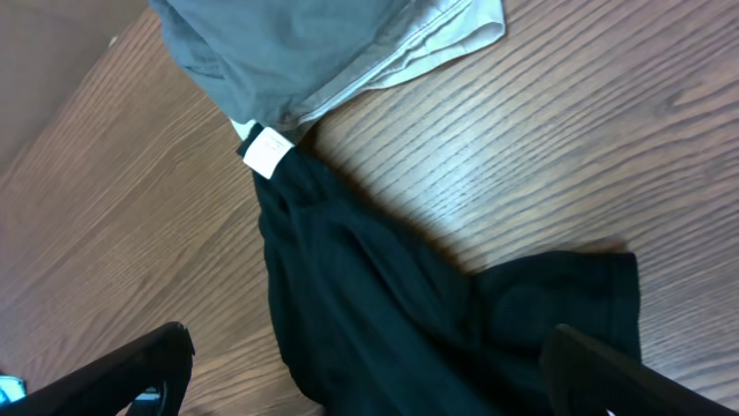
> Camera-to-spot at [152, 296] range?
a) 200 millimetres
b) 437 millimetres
b)
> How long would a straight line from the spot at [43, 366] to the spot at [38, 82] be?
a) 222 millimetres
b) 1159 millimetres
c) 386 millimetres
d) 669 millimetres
c)
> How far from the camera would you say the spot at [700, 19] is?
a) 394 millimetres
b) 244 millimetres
b)
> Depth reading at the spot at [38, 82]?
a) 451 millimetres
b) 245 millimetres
a)
